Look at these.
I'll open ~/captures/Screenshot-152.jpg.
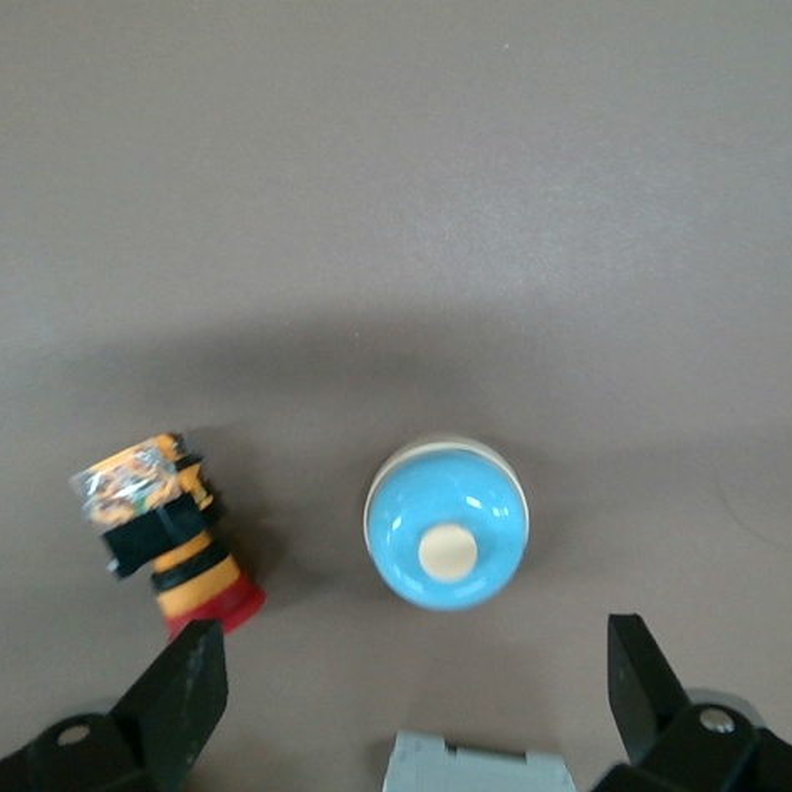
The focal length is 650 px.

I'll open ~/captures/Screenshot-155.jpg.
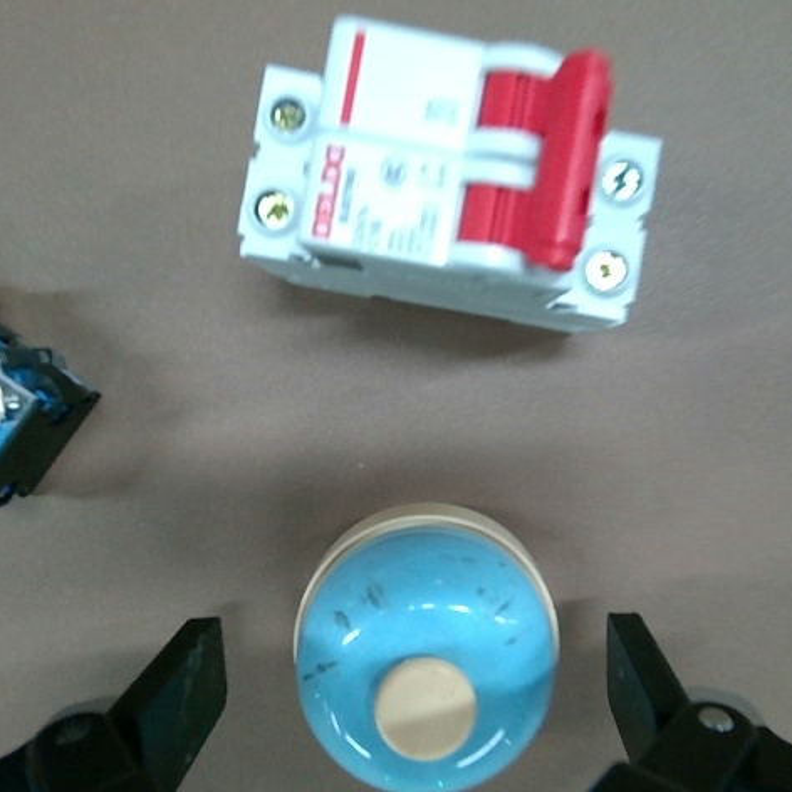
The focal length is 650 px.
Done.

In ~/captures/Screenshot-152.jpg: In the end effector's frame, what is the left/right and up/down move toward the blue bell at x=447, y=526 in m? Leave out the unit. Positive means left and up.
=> (-0.007, 0.008)
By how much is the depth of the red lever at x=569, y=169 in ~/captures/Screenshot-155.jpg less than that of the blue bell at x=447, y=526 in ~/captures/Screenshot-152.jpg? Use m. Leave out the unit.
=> 0.125
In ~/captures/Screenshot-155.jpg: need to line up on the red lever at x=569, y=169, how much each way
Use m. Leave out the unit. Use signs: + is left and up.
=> (-0.026, 0.100)
